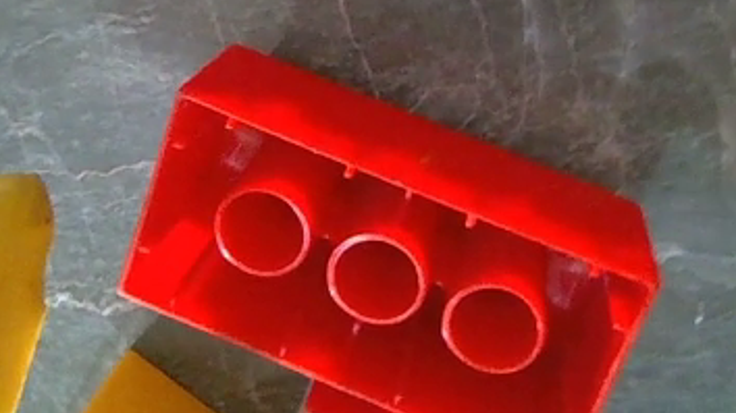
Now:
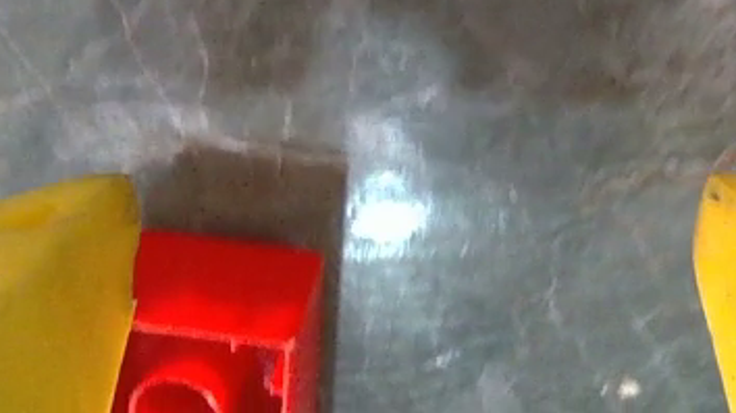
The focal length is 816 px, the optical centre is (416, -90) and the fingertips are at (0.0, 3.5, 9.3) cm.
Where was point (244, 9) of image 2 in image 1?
[507, 138]
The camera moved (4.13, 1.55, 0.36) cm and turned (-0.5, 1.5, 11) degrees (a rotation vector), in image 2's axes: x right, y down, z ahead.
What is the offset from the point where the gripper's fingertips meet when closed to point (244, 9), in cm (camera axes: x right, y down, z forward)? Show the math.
In image 1: (507, 138)
Lens distortion: small
Without the rotation = (507, 138) rotated by (0.5, -1.5, -11) degrees = (526, 110)
Parallax in x = 526 - 244 = 282 px
Pixels from centre = 526 - 416 = 110 px
Depth = (focal length * move right - pixels from centre * move ahead) / parallax = (816 * 4.13 - 110 * 0.36) / 282 = (3370.08 - 39.6) / 282 = 3330.48 / 282 = 11.8 cm
Right of the camera = (x - centre x) * depth / focal length = (244 - 416) * 11.8 / 816 = -2.5 cm
Down from the camera = (y - centre y) * depth / focal length = (9 - (-90)) * 11.8 / 816 = 1.4 cm
Offset = (right, down, depth) - fingertips = (-2.5, 1.4, 11.8) - (0.0, 3.5, 9.3) = (-2.5, -2.1, 2.5) cm
If I closed now, would that point be between the fingertips? no
